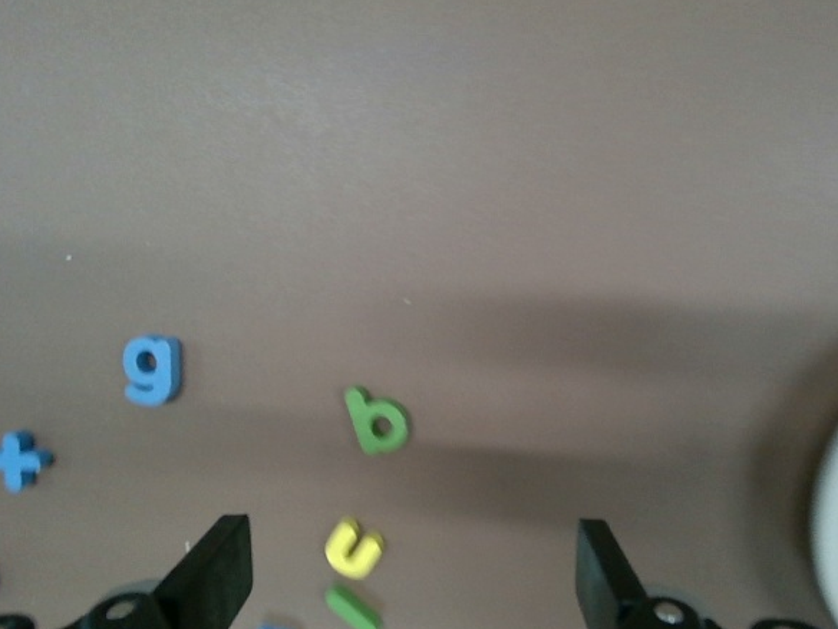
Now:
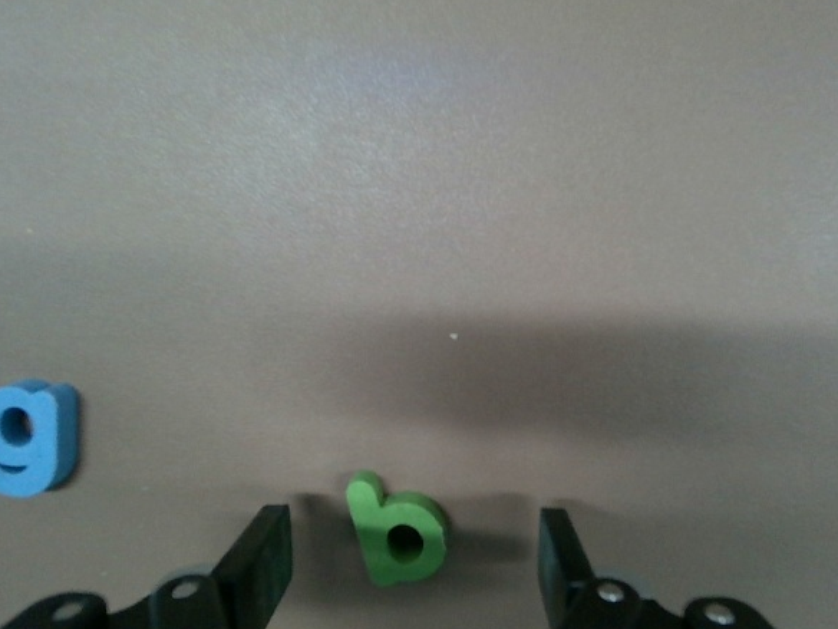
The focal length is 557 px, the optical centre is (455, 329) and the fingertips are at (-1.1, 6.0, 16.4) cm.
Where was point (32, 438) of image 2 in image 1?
[155, 370]
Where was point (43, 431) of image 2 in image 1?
[162, 365]
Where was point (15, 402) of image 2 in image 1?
[145, 348]
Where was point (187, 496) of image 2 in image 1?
[249, 404]
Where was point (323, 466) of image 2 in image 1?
[331, 382]
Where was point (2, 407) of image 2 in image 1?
[138, 350]
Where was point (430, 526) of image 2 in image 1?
[397, 417]
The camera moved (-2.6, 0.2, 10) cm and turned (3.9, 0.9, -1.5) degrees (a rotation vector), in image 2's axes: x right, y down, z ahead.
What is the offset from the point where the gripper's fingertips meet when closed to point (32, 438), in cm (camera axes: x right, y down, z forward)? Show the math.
Match in image 1: (155, 370)
Lens distortion: small
Without the rotation = (155, 370) rotated by (-3.9, -0.9, 1.5) degrees = (140, 401)
Disparity in x = 140 - 32 = 108 px
Pixels from centre = 140 - 455 = -315 px
Depth = (focal length * move right - pixels from centre * move ahead) / disparity = (557 * (-2.6) - (-315) * 10) / 108 = (-1448.2 - (-3150)) / 108 = 1701.8 / 108 = 15.8 cm
Right of the camera: about -12.2 cm
Down from the camera: about 3.1 cm
Offset = (right, down, depth) - fingertips = (-12.2, 3.1, 15.8) - (-1.1, 6.0, 16.4) = (-11.1, -2.9, -0.6) cm
Is that point where the fingertips would close? no
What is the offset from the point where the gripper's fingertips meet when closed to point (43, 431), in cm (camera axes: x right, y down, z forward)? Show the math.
Match in image 1: (162, 365)
Lens distortion: small
Without the rotation = (162, 365) rotated by (-3.9, -0.9, 1.5) degrees = (147, 396)
Disparity in x = 147 - 43 = 104 px
Pixels from centre = 147 - 455 = -308 px
Depth = (focal length * move right - pixels from centre * move ahead) / disparity = (557 * (-2.6) - (-308) * 10) / 104 = (-1448.2 - (-3080)) / 104 = 1631.8 / 104 = 15.7 cm
Right of the camera: about -11.8 cm
Down from the camera: about 2.9 cm
Offset = (right, down, depth) - fingertips = (-11.8, 2.9, 15.7) - (-1.1, 6.0, 16.4) = (-10.7, -3.1, -0.7) cm
Is that point where the fingertips would close? no
